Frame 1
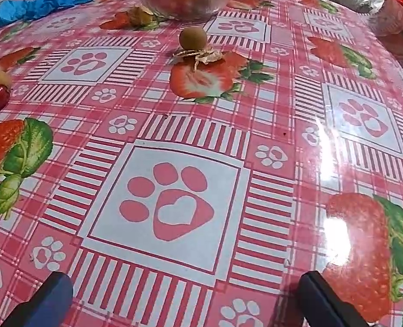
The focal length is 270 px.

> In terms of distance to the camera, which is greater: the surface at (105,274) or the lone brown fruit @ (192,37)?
the lone brown fruit @ (192,37)
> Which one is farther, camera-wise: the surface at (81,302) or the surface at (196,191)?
the surface at (196,191)
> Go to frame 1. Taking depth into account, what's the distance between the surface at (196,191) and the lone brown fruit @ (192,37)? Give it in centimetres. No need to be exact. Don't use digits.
fifteen centimetres
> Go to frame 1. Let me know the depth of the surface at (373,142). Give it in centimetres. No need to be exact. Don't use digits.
seventeen centimetres
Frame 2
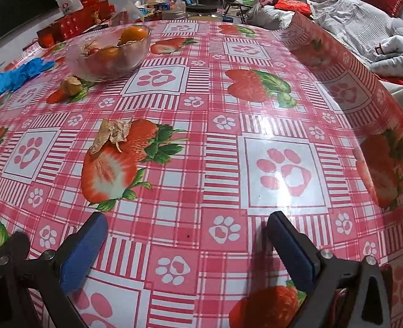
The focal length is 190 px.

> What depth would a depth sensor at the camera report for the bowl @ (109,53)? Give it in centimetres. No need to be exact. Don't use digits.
eighteen centimetres
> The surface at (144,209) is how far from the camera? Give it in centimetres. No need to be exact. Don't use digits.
twelve centimetres
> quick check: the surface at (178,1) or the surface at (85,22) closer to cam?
the surface at (178,1)
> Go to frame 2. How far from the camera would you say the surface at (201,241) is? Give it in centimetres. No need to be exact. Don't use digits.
eleven centimetres
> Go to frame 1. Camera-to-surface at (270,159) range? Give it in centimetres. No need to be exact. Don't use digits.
fifteen centimetres
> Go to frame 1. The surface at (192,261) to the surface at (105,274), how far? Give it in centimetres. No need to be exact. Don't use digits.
four centimetres
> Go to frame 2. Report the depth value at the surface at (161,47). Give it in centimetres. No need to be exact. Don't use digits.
twenty-eight centimetres
